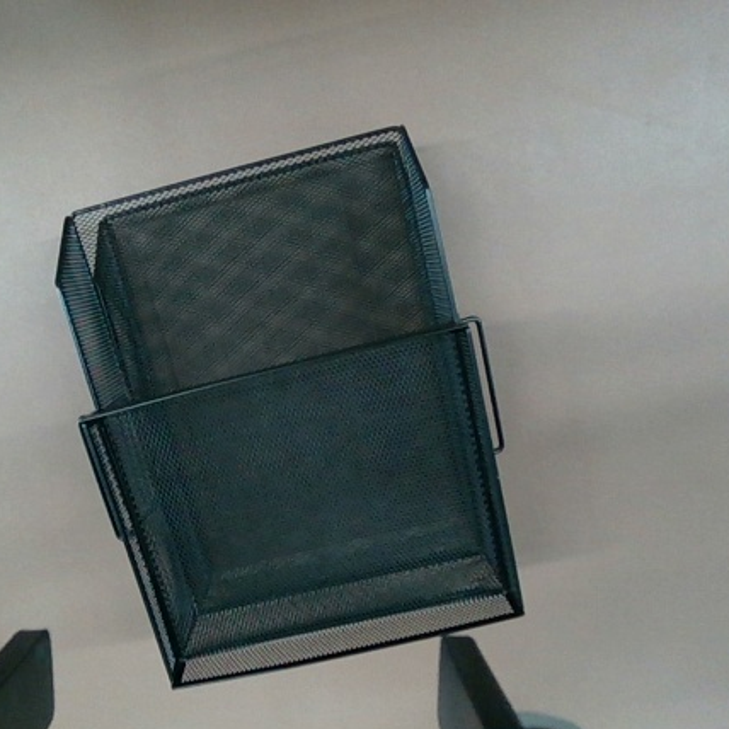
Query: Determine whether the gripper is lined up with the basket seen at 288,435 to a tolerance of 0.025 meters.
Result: Yes
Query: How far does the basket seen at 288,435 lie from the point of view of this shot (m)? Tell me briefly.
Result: In this image, the depth of the basket seen at 288,435 is roughly 0.565 meters.
